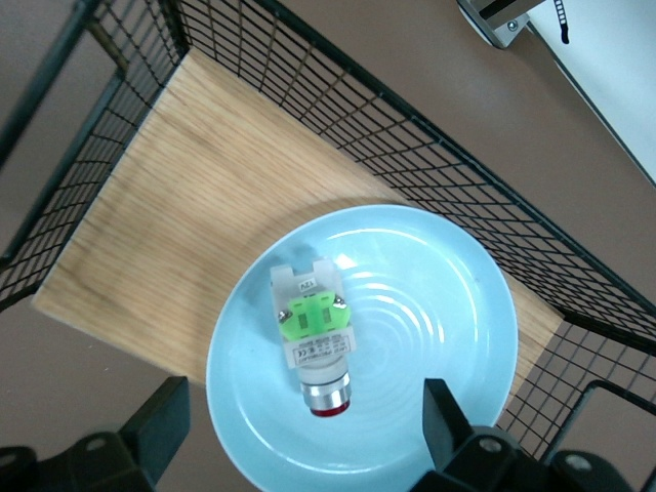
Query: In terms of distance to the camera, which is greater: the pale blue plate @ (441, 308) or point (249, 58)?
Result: pale blue plate @ (441, 308)
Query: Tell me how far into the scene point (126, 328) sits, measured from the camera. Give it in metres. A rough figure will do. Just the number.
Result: 0.21
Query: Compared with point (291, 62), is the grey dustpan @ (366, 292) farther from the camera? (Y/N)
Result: Can't see any grey dustpan
